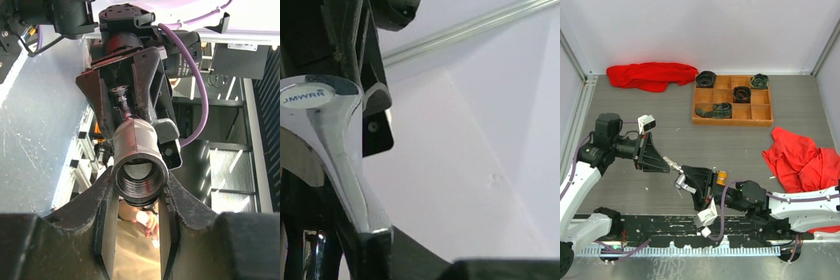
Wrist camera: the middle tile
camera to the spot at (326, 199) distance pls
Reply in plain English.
The depth is 8.7cm.
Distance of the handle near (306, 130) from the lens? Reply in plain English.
I'd say 8.9cm.
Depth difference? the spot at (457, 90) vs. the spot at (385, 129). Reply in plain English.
About 66.7cm.
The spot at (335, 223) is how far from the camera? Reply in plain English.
Maybe 8.7cm.
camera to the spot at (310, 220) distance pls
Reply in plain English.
The depth is 9.8cm.
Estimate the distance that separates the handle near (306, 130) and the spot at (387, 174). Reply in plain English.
I get 77.8cm.
